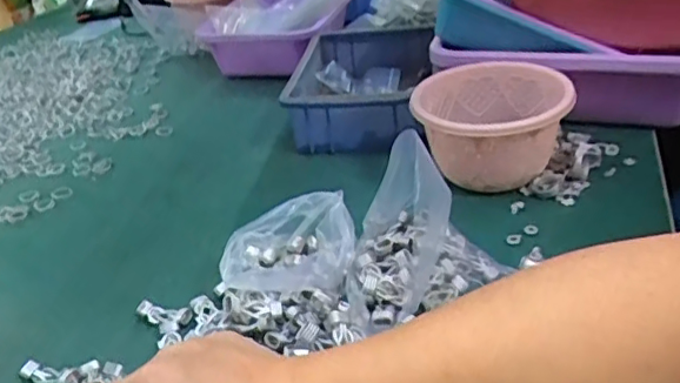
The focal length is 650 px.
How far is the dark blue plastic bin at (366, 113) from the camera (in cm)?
86.0
